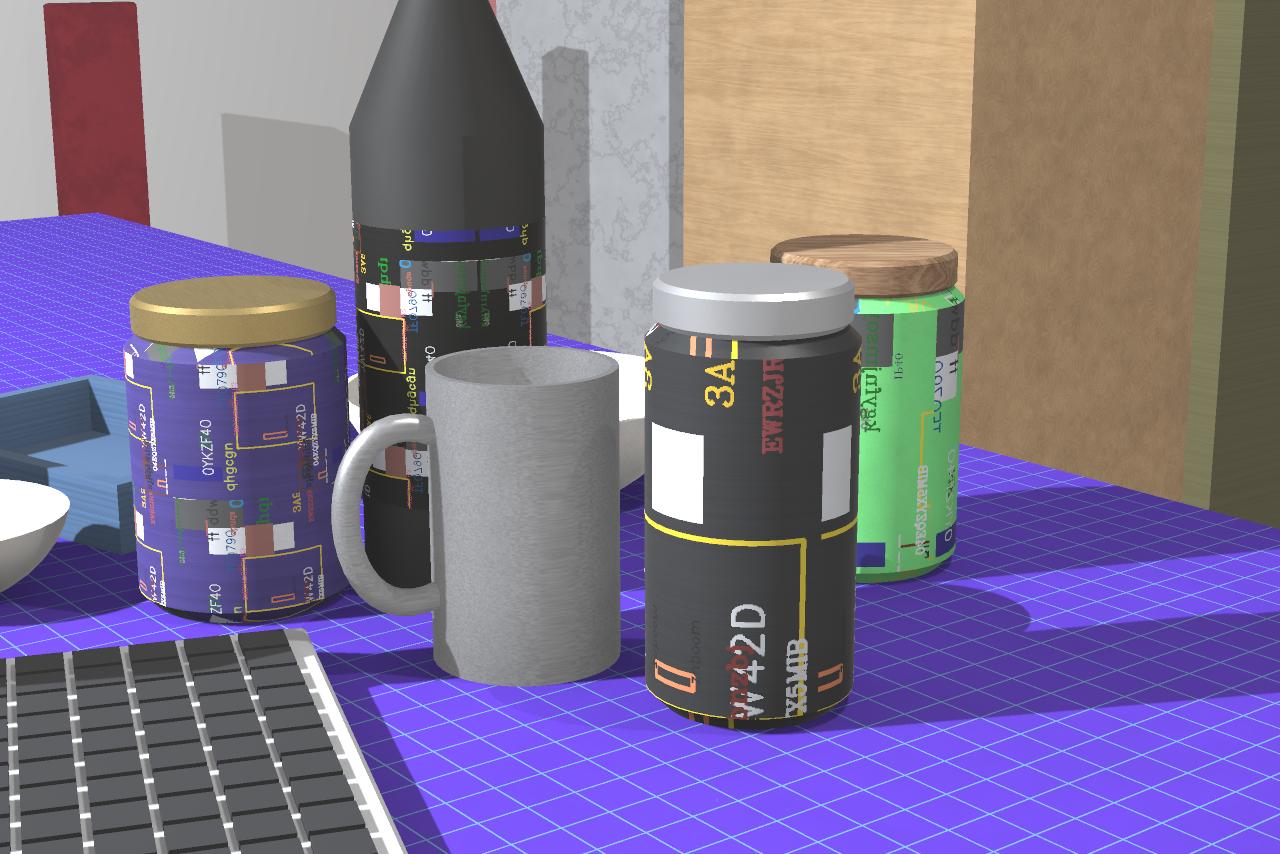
Input: Is the spot at (270, 533) less than 100cm away from where the picture was taken?
Output: yes
Input: Please determine how far apart the spot at (187, 9) and the mug at (507, 513) are. Reply in plain English.
Output: Approximately 359.6cm.
Input: I want to know how far the mug at (507, 513) is from the camera. Reply in plain English.
Output: Depth: 68.3cm.
Input: Give me the range from the camera to the jar at (236, 445). Reply in plain English.
Output: It's roughly 74.1cm from the lens.
Input: How much more remote from the camera is the spot at (1136, 171) than the spot at (246, 484)? Reply in plain English.
Output: 172.3cm farther.
Input: depth of the spot at (187, 9)
Reply in plain English.
Output: 405.3cm from the camera.
Input: the spot at (249, 104) vs the spot at (434, 613), which is further away
Reply in plain English.
Output: The spot at (249, 104) is the farther one.
Input: So how far away from us is the spot at (437, 451) in this picture? Reply in plain English.
Output: Close to 69.4cm.
